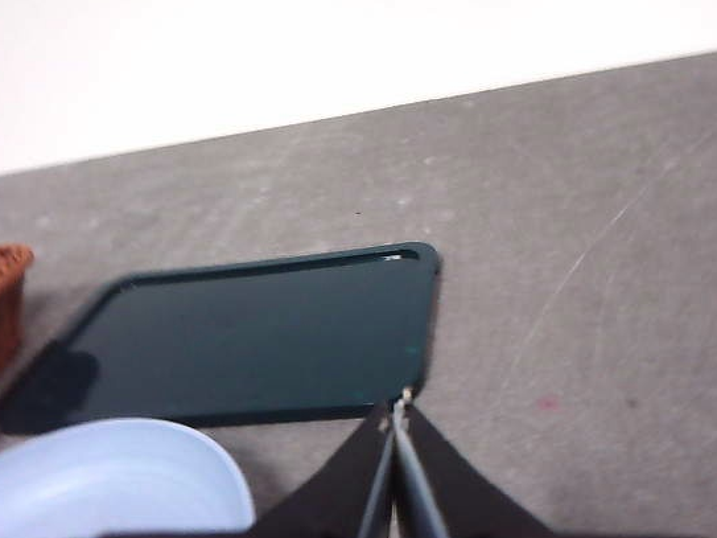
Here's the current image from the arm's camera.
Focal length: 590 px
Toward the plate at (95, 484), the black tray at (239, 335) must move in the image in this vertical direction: down.
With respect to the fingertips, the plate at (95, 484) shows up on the left side of the frame.
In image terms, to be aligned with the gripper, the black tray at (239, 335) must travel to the right.
